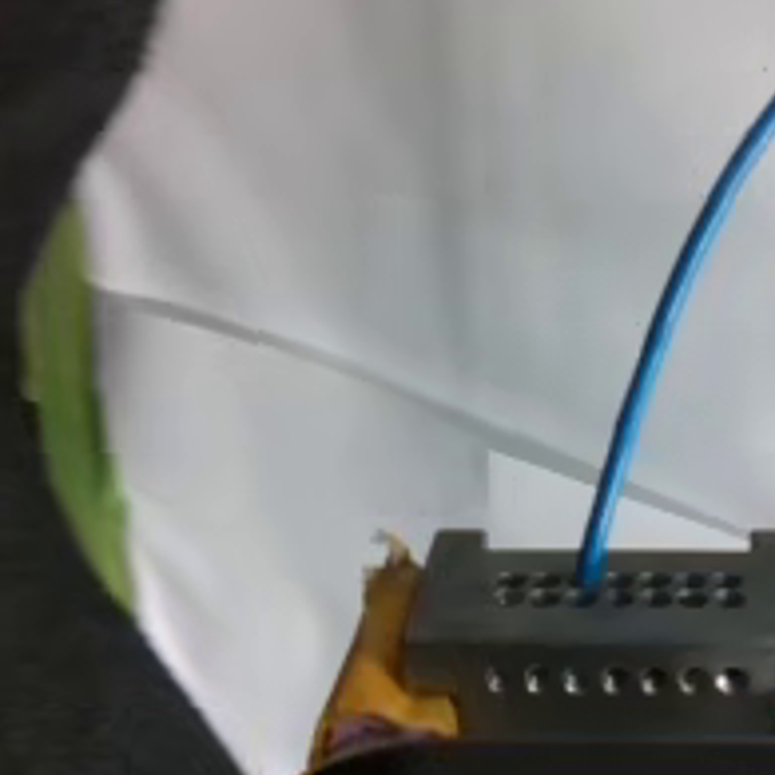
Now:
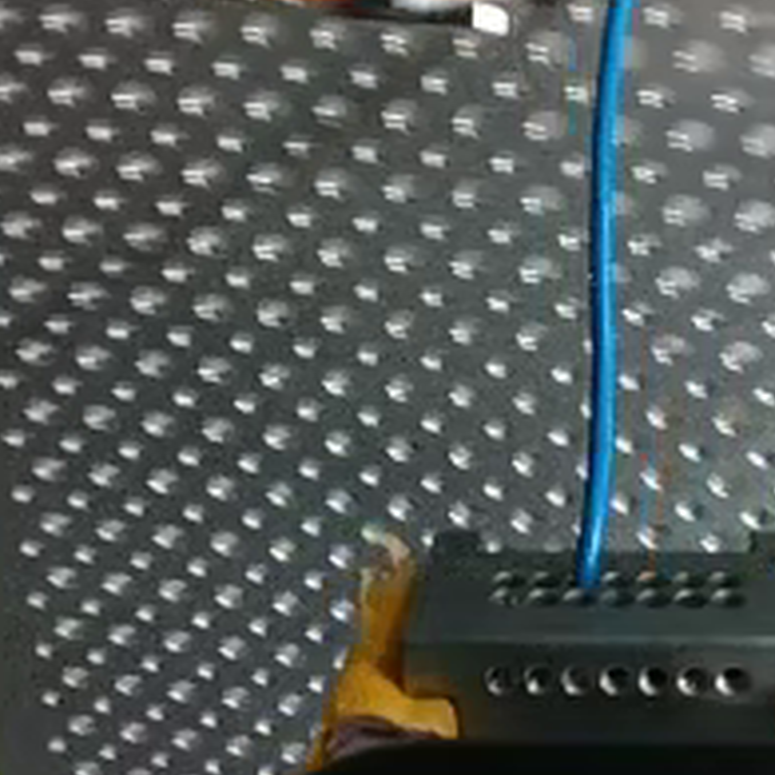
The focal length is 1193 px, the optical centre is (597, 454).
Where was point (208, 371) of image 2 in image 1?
out of view
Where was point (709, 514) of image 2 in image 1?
out of view
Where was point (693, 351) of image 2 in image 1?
out of view
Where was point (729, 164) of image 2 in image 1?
out of view
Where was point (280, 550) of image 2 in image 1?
out of view
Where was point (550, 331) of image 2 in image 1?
out of view
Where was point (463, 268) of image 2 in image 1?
out of view
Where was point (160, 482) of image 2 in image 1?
out of view
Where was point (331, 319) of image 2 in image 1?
out of view
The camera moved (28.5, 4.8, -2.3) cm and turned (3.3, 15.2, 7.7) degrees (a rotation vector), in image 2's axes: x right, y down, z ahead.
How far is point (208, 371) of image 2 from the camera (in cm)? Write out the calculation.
In image 1: out of view, so can't triangulate
Depth by eye: about 37.2 cm
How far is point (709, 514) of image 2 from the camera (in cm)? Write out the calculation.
In image 1: out of view, so can't triangulate
Depth by eye: about 36.1 cm
